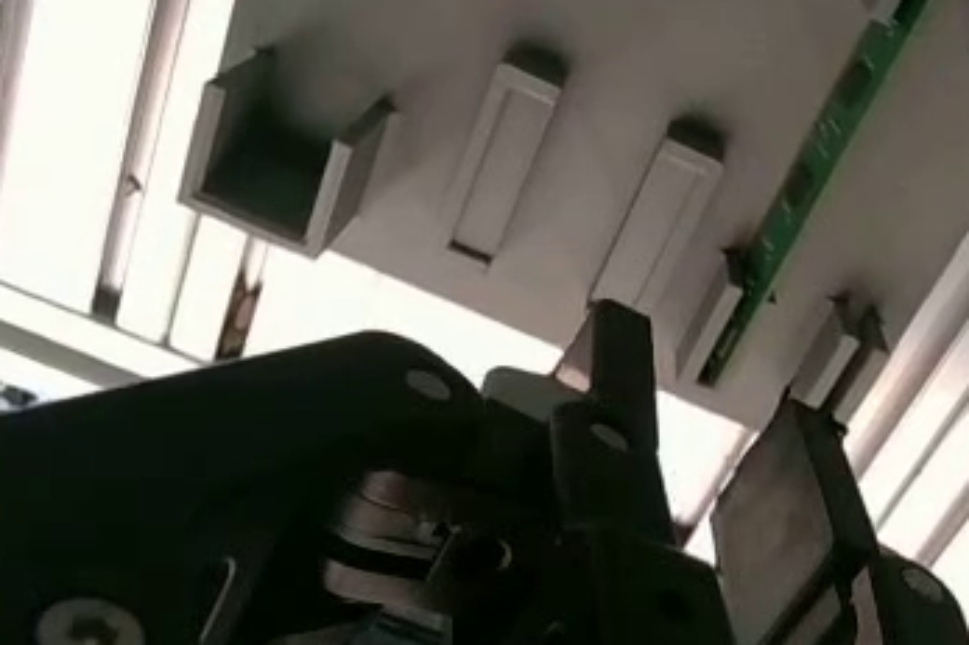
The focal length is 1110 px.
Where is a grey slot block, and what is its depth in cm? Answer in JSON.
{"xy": [523, 99], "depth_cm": 29.1}
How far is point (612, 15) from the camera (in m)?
0.287
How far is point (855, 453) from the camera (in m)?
0.362
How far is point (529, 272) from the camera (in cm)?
32.5
